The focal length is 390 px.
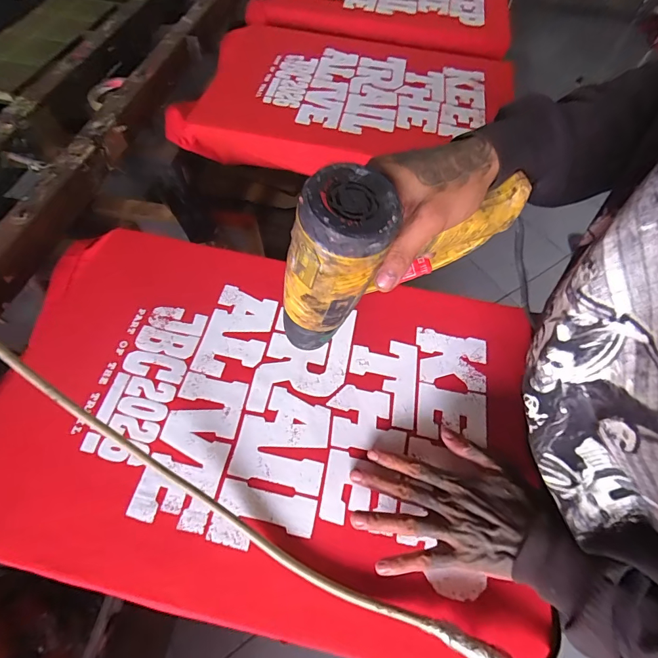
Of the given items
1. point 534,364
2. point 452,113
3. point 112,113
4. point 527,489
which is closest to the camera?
point 534,364

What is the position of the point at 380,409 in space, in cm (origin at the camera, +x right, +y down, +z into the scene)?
(5.9, 9.2, 46.5)

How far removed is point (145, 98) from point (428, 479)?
2.602 feet

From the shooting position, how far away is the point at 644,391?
0.270m

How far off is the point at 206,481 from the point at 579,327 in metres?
0.371

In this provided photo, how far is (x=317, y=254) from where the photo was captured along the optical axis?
0.269 m

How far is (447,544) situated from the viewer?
372mm

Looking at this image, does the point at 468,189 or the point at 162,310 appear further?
the point at 162,310

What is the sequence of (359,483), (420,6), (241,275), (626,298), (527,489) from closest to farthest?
(626,298)
(527,489)
(359,483)
(241,275)
(420,6)

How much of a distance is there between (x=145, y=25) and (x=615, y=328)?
101.1 cm

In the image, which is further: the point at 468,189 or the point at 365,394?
the point at 365,394

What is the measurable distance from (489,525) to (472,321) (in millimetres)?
246

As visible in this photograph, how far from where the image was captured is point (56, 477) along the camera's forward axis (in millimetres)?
412

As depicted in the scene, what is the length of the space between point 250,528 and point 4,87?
97.1 centimetres

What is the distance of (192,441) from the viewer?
1.426 ft

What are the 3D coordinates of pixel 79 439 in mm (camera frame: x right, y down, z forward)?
(-267, 117, 427)

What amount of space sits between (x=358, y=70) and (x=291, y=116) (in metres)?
0.207

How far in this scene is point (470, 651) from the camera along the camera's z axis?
0.346m

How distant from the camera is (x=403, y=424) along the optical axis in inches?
18.10

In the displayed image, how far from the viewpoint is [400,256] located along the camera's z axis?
0.298 meters

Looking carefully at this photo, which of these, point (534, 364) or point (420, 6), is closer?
point (534, 364)

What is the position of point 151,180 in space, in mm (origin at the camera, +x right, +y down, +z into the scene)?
(-338, -283, 730)

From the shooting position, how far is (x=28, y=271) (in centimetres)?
52.8
